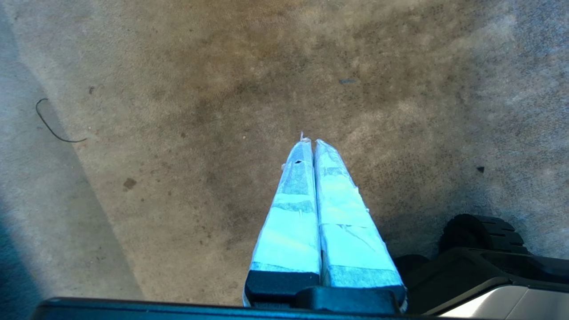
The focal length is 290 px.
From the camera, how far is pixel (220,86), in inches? 19.4 inches
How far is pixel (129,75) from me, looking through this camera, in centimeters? 49.4 centimeters
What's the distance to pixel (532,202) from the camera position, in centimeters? 52.8 centimeters
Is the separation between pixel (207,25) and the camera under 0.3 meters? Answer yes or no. no
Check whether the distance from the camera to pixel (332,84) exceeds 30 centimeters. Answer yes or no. yes
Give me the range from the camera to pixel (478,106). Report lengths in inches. 19.5 inches
